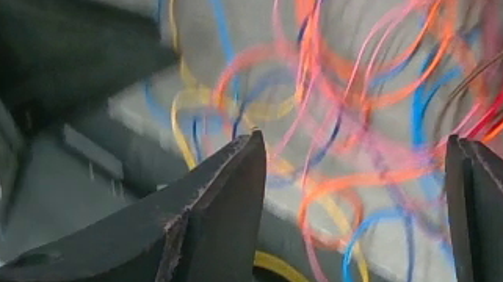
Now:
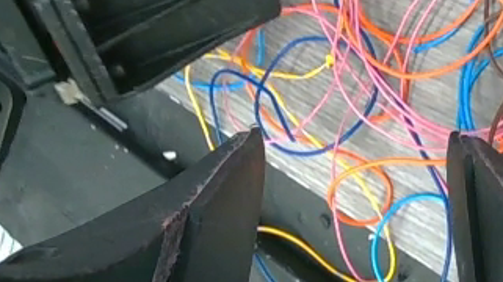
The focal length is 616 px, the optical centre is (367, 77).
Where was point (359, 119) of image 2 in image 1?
[326, 143]
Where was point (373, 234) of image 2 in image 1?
[344, 255]
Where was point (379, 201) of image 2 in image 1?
[349, 222]
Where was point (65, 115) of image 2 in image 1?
[64, 160]
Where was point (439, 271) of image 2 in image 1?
out of view
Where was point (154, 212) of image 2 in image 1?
on the gripper
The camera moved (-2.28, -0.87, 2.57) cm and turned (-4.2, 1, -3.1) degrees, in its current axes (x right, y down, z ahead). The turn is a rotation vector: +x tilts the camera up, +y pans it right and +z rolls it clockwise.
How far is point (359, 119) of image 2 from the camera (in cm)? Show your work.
Match in image 1: (326, 143)
Lens distortion: small
Corrected for the turn = (326, 143) rotated by (4.2, -1, 3.1) degrees = (313, 95)
Disparity in x = 313 − 359 = -46 px
Pixels from centre = 313 − 367 = -54 px
Depth = (focal length × move right − pixels from centre × move ahead) ÷ disparity = (616 × (-2.28) − (-54) × 2.57) ÷ (-46) = (-1404.48 − (-138.78)) ÷ (-46) = -1265.7 ÷ (-46) = 27.5 cm
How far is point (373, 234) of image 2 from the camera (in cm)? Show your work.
Match in image 1: (344, 255)
Lens distortion: small
Corrected for the turn = (344, 255) rotated by (4.2, -1, 3.1) degrees = (326, 205)
Disparity in x = 326 − 373 = -47 px
Pixels from centre = 326 − 367 = -41 px
Depth = (focal length × move right − pixels from centre × move ahead) ÷ disparity = (616 × (-2.28) − (-41) × 2.57) ÷ (-47) = (-1404.48 − (-105.37)) ÷ (-47) = -1299.11 ÷ (-47) = 27.6 cm
